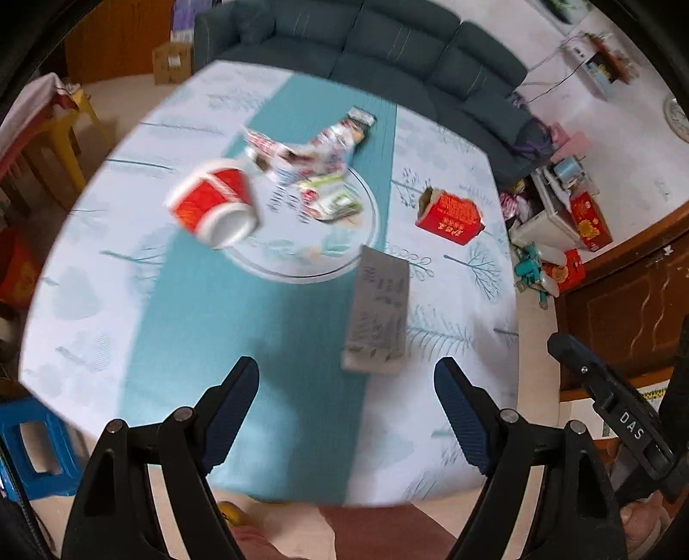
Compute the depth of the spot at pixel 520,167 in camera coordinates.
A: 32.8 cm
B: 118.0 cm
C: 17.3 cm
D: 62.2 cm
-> B
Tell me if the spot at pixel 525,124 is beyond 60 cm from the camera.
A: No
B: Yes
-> B
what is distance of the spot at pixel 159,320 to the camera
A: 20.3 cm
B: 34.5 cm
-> A
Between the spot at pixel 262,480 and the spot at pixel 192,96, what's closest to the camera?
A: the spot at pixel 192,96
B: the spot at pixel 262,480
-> B
